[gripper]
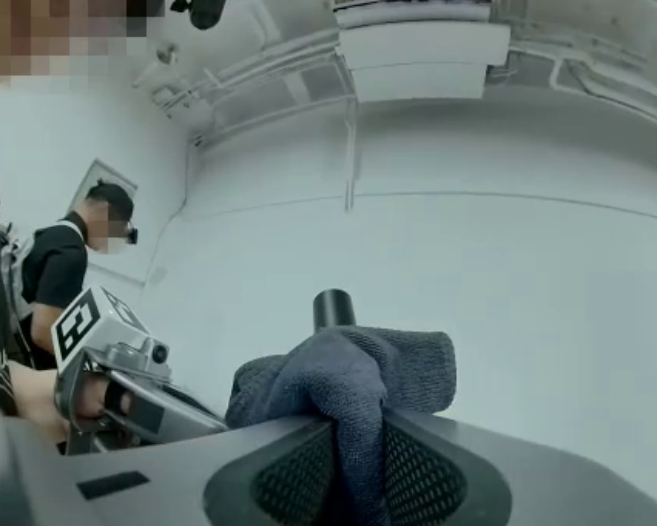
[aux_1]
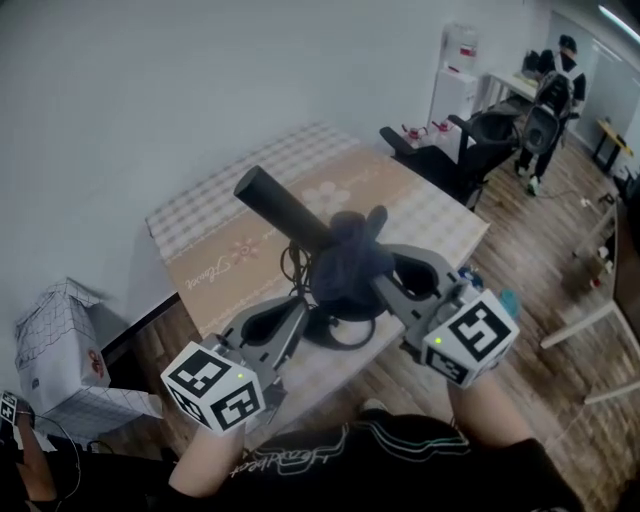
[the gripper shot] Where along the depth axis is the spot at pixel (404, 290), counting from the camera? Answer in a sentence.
The spot at pixel (404, 290) lies at roughly 1.12 metres from the camera.
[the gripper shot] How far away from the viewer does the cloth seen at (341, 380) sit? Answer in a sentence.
The range from the camera to the cloth seen at (341, 380) is 0.09 metres.
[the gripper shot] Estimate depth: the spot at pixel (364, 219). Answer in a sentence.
The spot at pixel (364, 219) has a depth from the camera of 1.38 metres.
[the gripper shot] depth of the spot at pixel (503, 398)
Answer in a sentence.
The distance between the lens and the spot at pixel (503, 398) is 0.74 metres.
